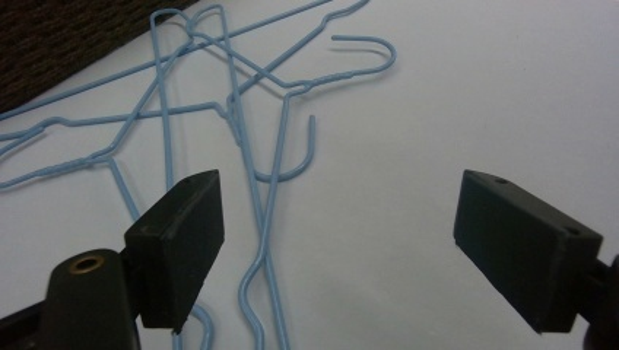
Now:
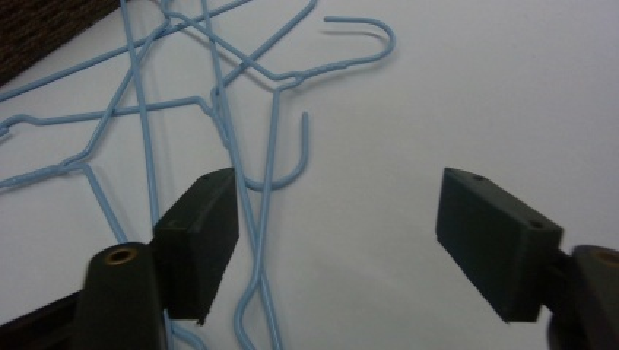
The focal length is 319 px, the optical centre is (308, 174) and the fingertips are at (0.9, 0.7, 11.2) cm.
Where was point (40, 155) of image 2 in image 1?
[69, 150]
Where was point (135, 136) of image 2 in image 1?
[156, 135]
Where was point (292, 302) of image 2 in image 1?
[294, 280]
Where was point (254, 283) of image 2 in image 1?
[258, 261]
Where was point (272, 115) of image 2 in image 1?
[281, 118]
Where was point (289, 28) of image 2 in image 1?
[300, 46]
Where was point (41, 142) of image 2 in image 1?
[71, 140]
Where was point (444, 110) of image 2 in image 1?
[442, 113]
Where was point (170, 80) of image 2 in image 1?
[190, 89]
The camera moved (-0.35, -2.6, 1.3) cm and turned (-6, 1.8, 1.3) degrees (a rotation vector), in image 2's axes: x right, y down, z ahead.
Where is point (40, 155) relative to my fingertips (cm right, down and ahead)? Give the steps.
In image 1: (69, 150)
Lens distortion: small
Without the rotation = (69, 150) rotated by (6, -1.8, -1.3) degrees = (49, 121)
Shift in y = 121 − 155 = -34 px
Pixels from centre = 121 − 174 = -53 px
Depth = (focal length × move down − pixels from centre × move ahead) ÷ shift = (319 × (-2.6) − (-53) × 1.3) ÷ (-34) = (-829.4 − (-68.9)) ÷ (-34) = -760.5 ÷ (-34) = 22.4 cm
Right of the camera ≈ -19.1 cm
Down from the camera ≈ -1.4 cm
From the fingertips = (right, down, depth) − fingertips = (-19.1, -1.4, 22.4) − (0.9, 0.7, 11.2) = (-20.0, -2.1, 11.2) cm
Would the fingertips close on that exact spot? no
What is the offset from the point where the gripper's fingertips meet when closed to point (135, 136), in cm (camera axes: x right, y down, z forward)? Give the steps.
In image 1: (156, 135)
Lens distortion: small
Without the rotation = (156, 135) rotated by (6, -1.8, -1.3) degrees = (139, 103)
Shift in y = 103 − 136 = -33 px
Pixels from centre = 103 − 174 = -71 px
Depth = (focal length × move down − pixels from centre × move ahead) ÷ shift = (319 × (-2.6) − (-71) × 1.3) ÷ (-33) = (-829.4 − (-92.3)) ÷ (-33) = -737.1 ÷ (-33) = 22.3 cm
Right of the camera ≈ -12.3 cm
Down from the camera ≈ -2.7 cm
From the fingertips = (right, down, depth) − fingertips = (-12.3, -2.7, 22.3) − (0.9, 0.7, 11.2) = (-13.2, -3.4, 11.1) cm
Would the fingertips close on that exact spot? no
